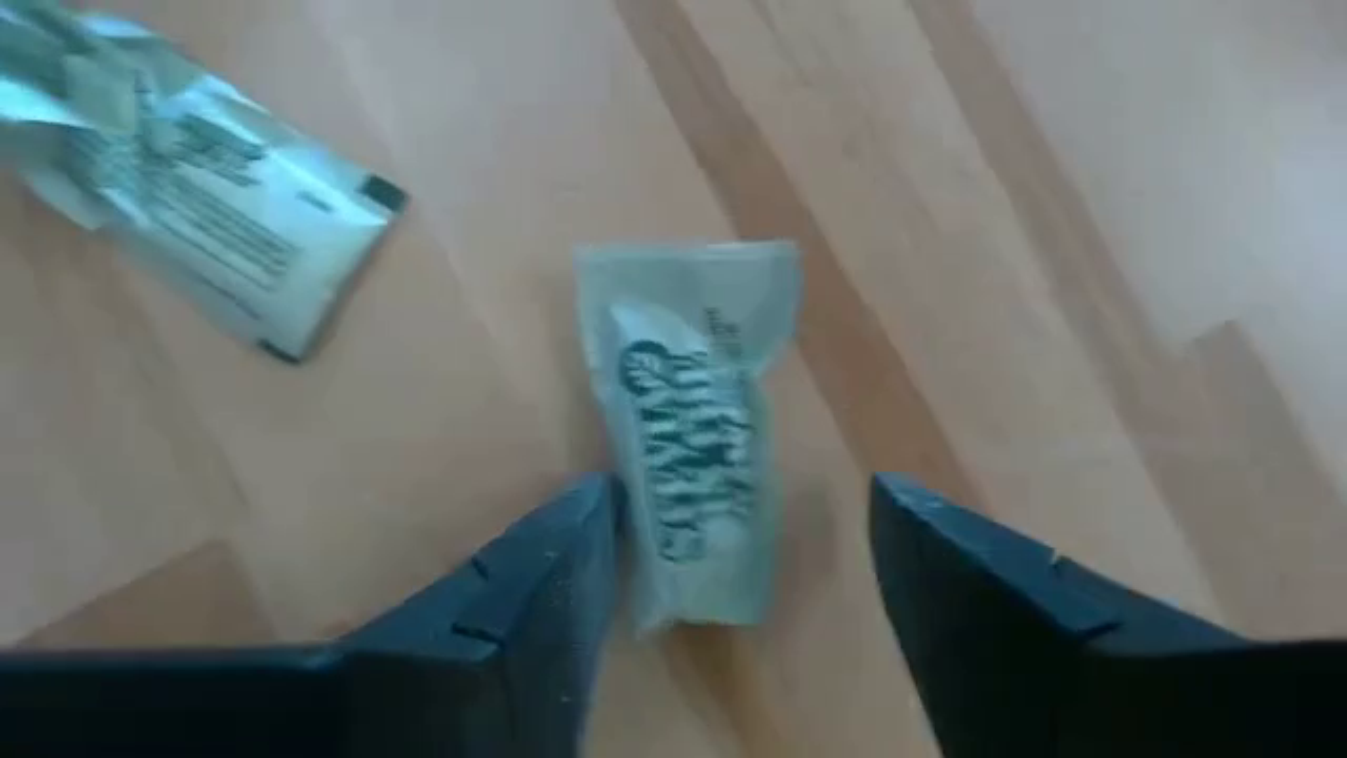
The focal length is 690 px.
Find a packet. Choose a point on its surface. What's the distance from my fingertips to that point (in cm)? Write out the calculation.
Where the fingertips would meet: pixel (752, 497), depth ≈ 10.9 cm
Packet: pixel (689, 306), depth ≈ 11.0 cm
Forward = object depth − fingertip depth = 11.0 − 10.9 = 0.1 cm
Right of the fingertips ≈ -1.0 cm
Down from the fingertips ≈ -3.1 cm
Distance = √(forward² + right² + down²) = √(0.1² + (-1.0)² + (-3.1)²) = 3.3 cm
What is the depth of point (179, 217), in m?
0.105
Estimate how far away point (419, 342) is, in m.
0.110
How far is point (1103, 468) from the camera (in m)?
0.116
